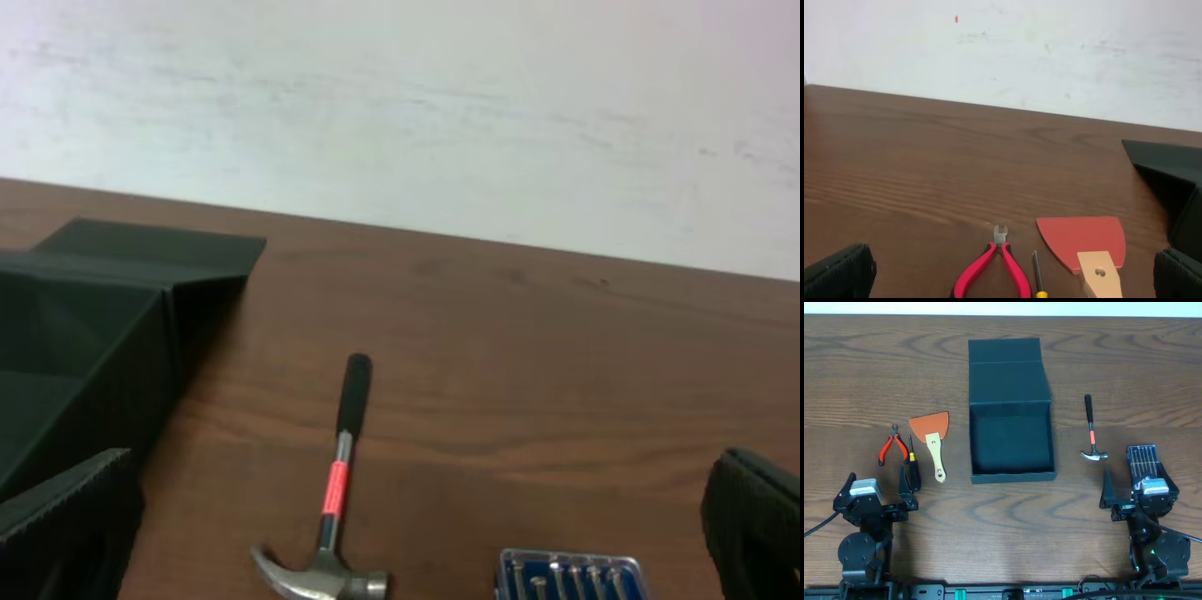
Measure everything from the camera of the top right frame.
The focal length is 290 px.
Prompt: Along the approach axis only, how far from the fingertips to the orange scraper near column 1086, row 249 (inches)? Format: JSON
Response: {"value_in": 6.2}

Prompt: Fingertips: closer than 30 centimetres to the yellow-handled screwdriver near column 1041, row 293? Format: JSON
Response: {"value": true}

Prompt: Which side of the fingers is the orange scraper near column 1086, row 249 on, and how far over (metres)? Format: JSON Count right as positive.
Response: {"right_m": 0.073}

